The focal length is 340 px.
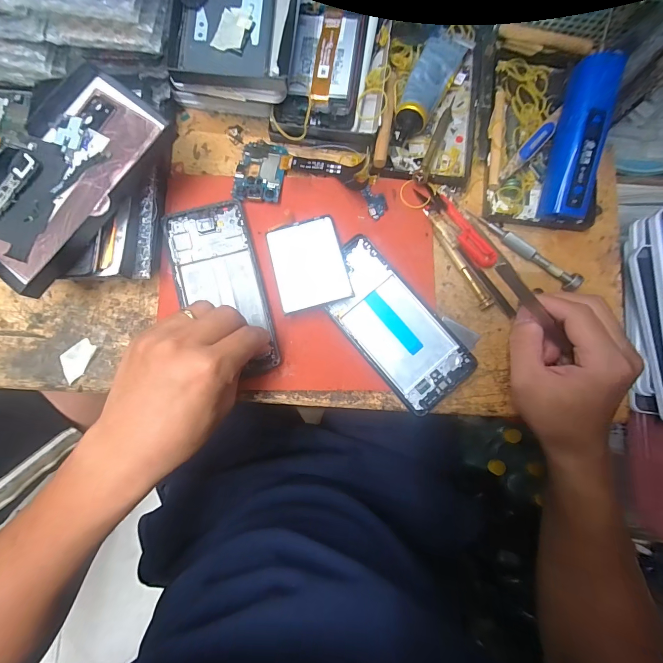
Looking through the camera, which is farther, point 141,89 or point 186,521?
point 186,521

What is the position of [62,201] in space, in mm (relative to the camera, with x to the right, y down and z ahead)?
(-217, -104, 273)

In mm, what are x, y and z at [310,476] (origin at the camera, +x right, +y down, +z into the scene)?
(-26, 183, 430)

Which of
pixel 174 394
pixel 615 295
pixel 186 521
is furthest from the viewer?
pixel 186 521

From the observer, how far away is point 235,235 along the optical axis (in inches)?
12.46

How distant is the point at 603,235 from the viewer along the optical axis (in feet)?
1.08

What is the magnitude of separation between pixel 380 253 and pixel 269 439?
0.984 ft

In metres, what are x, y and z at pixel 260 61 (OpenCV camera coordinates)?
(-0.059, -0.224, 0.281)

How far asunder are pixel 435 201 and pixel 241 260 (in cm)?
19.4

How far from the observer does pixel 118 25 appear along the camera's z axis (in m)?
0.26

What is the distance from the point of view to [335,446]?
0.47 m

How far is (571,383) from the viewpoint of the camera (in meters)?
0.25

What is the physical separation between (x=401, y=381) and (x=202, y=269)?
207 millimetres

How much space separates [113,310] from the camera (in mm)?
309

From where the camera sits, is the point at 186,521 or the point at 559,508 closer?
the point at 559,508

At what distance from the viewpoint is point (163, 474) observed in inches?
8.91

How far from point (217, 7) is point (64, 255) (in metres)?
0.24

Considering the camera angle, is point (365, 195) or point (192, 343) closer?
point (192, 343)

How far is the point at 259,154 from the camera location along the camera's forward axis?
32.8 cm

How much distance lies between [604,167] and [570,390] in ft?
0.80

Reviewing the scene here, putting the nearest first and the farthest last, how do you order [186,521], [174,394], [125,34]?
1. [174,394]
2. [125,34]
3. [186,521]

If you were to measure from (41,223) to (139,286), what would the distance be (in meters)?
0.08

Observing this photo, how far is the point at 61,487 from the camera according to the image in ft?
0.72
